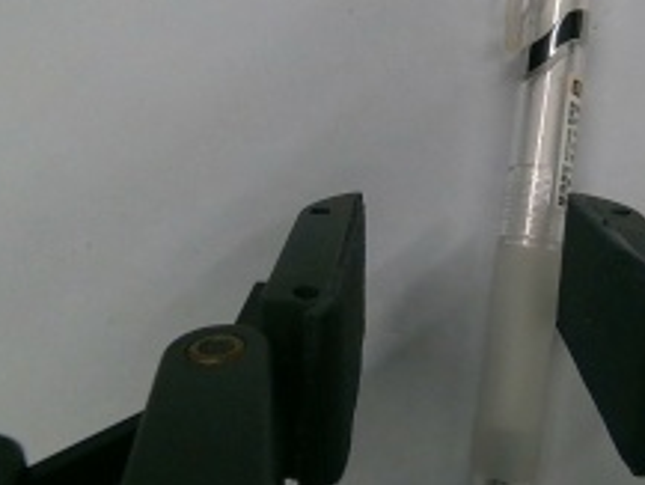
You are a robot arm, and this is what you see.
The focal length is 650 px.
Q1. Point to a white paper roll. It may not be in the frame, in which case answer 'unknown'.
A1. unknown

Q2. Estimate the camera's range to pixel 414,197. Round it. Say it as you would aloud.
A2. Twelve centimetres

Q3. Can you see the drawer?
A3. Nope

